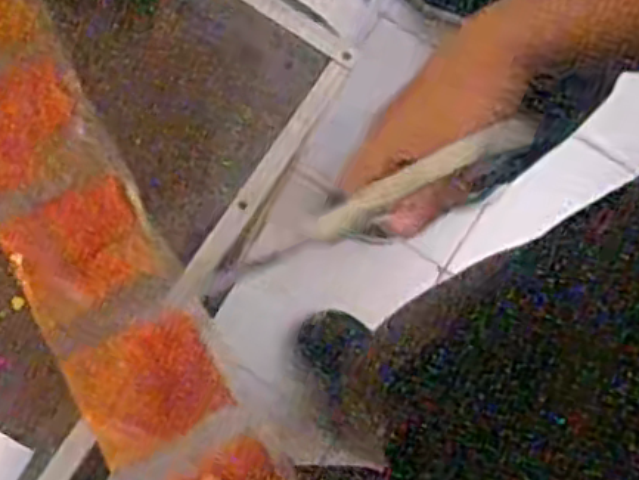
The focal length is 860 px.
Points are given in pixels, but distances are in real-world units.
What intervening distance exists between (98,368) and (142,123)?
14.7 centimetres

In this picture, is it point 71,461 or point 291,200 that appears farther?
point 291,200

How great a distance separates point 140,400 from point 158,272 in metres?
0.074

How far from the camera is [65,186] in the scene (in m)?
0.485

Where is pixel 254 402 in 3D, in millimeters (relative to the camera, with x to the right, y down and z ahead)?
(-38, 90, 485)

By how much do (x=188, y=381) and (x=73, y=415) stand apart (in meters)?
0.067

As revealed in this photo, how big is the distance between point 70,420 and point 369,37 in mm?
286

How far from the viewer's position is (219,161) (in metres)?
0.513

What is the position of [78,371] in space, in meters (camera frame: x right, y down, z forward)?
(-0.136, 0.075, 0.474)

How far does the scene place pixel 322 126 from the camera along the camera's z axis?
1.722 feet

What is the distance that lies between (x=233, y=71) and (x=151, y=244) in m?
0.117

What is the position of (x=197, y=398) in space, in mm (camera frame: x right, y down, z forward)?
(-69, 89, 482)

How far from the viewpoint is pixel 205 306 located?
494 mm

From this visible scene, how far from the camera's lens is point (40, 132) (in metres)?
0.487

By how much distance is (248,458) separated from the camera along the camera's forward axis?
1.561ft

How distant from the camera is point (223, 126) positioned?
51.6 cm

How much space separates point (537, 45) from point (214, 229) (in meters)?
0.199

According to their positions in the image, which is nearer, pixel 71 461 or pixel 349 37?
pixel 71 461

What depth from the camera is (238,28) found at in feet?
1.700

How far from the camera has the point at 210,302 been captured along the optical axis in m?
0.495
